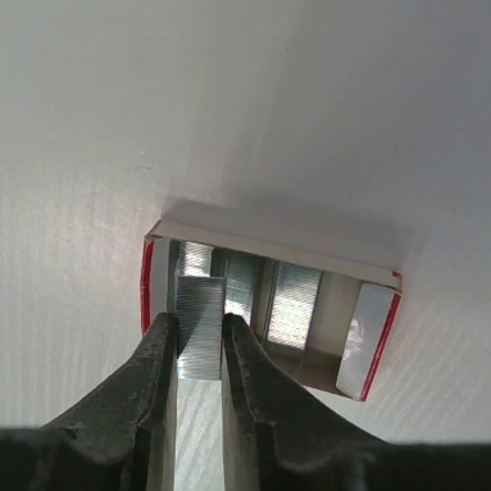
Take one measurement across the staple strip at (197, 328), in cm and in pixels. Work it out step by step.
Physical size ~ 2.6 cm
Edge pixels: (194, 378), (202, 277)
Size in the image = sqrt((202 - 194)**2 + (378 - 277)**2) = 101 px
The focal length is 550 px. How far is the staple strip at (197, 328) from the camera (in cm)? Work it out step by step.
Depth = focal length * physical size / size in the image = 550 * 2.6 / 101 = 14.2 cm
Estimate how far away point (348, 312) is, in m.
0.146
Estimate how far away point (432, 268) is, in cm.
13.8
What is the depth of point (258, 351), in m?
0.111
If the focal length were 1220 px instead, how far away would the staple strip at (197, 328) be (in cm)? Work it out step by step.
Depth = focal length * physical size / size in the image = 1220 * 2.6 / 101 = 31.4 cm
